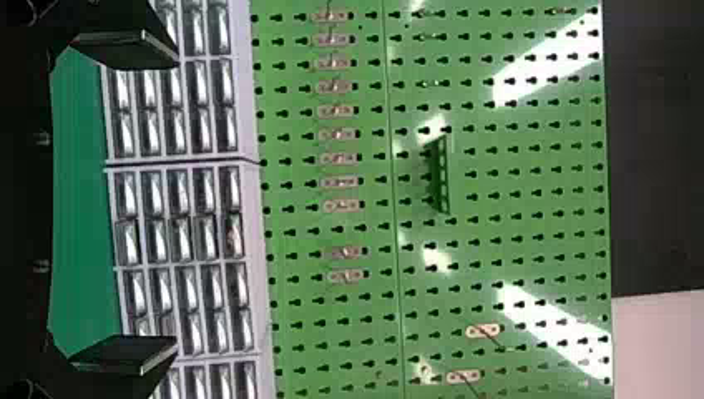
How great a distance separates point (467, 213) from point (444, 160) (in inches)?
5.49

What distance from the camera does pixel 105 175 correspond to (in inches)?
22.75

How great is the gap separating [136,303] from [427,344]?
22.71 inches

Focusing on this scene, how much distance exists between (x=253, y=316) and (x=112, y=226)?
0.272 metres

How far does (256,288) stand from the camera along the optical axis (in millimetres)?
645

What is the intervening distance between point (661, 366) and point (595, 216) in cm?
49.1

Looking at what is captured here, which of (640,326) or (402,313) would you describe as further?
(640,326)

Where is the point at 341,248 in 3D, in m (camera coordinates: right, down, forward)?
(-0.027, 0.097, 0.766)

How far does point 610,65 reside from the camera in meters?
0.866

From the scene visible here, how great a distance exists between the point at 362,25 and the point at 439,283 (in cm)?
57.6

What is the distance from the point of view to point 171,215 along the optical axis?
0.585 m

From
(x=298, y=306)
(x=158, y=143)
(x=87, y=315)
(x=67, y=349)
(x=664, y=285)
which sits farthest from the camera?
(x=664, y=285)

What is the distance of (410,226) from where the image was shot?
0.780 metres

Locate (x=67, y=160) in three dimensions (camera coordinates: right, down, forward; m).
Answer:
(-0.409, -0.061, 0.506)

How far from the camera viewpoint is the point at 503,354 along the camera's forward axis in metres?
0.802

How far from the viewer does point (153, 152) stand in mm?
586

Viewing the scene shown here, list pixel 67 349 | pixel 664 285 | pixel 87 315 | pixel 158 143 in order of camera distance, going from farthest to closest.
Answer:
pixel 664 285, pixel 158 143, pixel 87 315, pixel 67 349

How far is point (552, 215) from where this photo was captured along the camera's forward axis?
0.798 meters

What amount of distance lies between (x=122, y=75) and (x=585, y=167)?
93.4 cm

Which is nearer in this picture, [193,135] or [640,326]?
[193,135]

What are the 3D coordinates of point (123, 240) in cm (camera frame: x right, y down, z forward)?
(-37.0, 6.0, 57.3)

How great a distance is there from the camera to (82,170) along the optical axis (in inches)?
20.91
